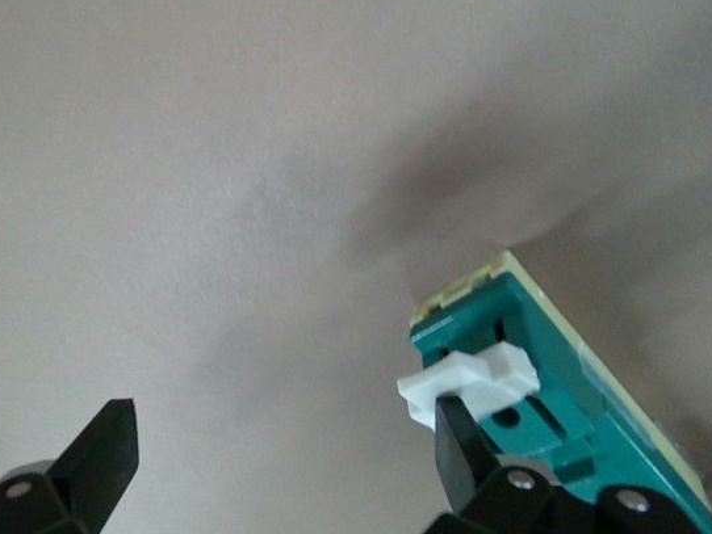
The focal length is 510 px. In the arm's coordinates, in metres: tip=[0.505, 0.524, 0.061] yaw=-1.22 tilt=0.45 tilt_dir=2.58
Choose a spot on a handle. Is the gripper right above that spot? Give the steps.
Handle: at (470, 385)
Spot straight below the gripper: (344, 309)
Error right in the image ≈ 0.056 m
Error up in the image ≈ 0.016 m (measured in the arm's xy plane; from this camera angle, the point appears below the landing spot)
Image right, in the arm's axes = (cos(yaw), sin(yaw)) = (cos(-1.22), sin(-1.22)) = (0.344, -0.939)
Image up, in the arm's axes = (-sin(yaw), cos(yaw)) = (0.939, 0.344)
Move = error right × image right + error up × image up = 0.056 × (0.344, -0.939) + 0.016 × (0.939, 0.344) = (0.034, -0.047) m
New position = tip + move = (0.505, 0.524) + (0.034, -0.047) = (0.539, 0.477) m
Length of the move = √(0.034² + (-0.047)²) = 0.058 m
Lined up (within 0.02 m)? 0.058 ≥ 0.02, so no
